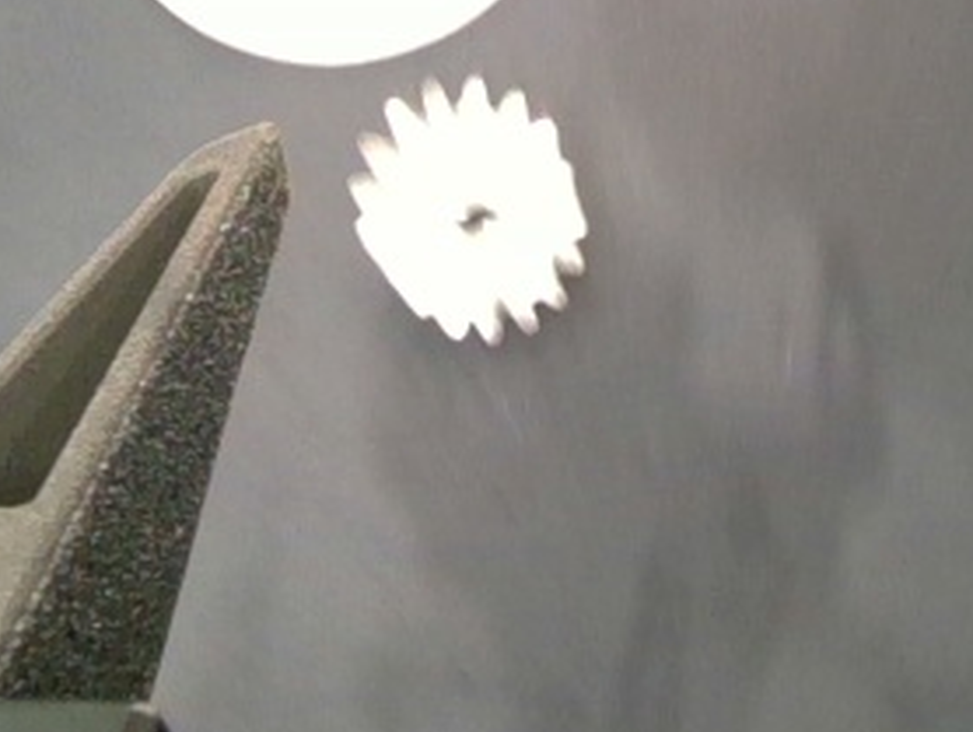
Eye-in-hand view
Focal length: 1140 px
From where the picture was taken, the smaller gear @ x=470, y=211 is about 30.5 cm away.
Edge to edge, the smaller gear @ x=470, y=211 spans 5.9 cm.
